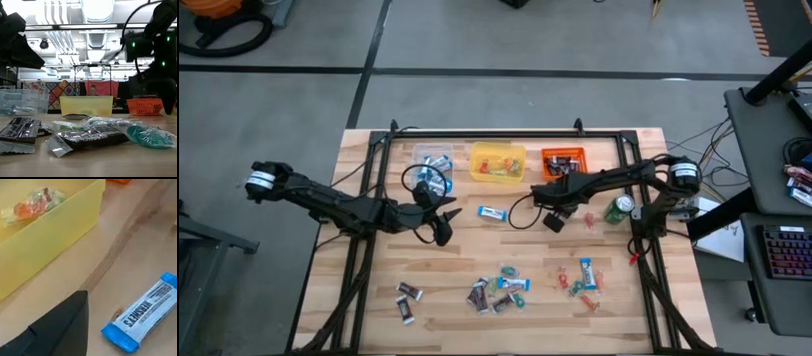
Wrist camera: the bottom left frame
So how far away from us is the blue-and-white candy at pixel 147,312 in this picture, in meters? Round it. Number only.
0.26
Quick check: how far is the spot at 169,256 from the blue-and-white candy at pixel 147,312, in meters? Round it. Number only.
0.09
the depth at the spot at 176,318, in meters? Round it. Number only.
0.26
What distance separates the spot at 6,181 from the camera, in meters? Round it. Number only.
0.37
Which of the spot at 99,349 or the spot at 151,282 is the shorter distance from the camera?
spot at 99,349
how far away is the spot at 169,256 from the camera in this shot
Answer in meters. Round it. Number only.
0.32
